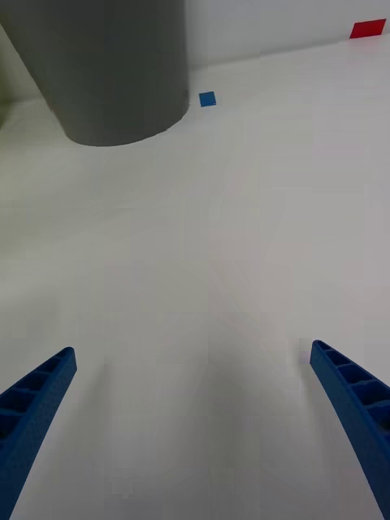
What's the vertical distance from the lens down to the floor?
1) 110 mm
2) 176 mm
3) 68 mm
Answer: 2) 176 mm
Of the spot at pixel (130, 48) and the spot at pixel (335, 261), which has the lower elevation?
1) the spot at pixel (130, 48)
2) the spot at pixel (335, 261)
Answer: 2) the spot at pixel (335, 261)
